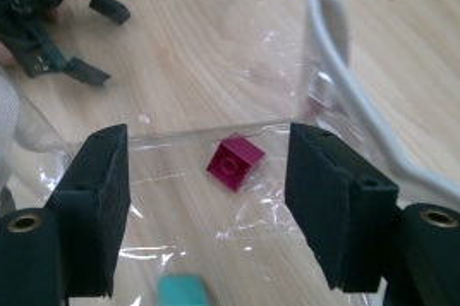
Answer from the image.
How wide is the magenta toy brick located at (237, 155) from the gripper's point of view?
1: 3.1 cm
2: 1.9 cm
3: 8.3 cm
4: 5.1 cm
1
Say the depth of the magenta toy brick located at (237, 155).
1: 30.5 cm
2: 21.4 cm
3: 43.6 cm
1
